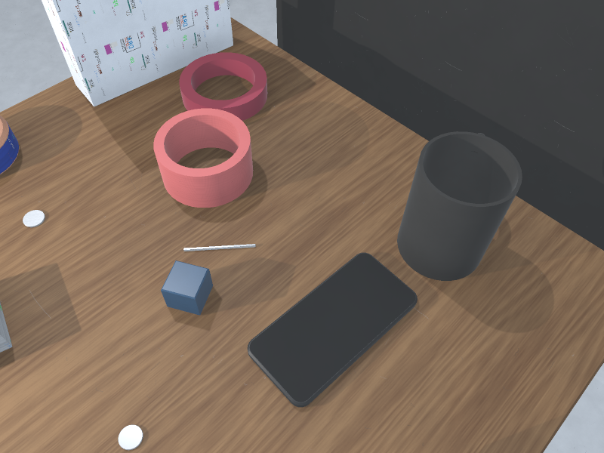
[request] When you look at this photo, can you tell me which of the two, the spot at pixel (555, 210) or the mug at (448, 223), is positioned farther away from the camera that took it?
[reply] The spot at pixel (555, 210)
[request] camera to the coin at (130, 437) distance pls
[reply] 40.7 cm
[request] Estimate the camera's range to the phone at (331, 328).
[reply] 45.7 cm
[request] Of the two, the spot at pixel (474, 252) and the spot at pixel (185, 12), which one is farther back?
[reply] The spot at pixel (185, 12)
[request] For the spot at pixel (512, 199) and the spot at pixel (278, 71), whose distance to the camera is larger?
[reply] The spot at pixel (278, 71)
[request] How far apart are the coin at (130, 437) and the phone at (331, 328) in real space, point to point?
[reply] 18.0 cm
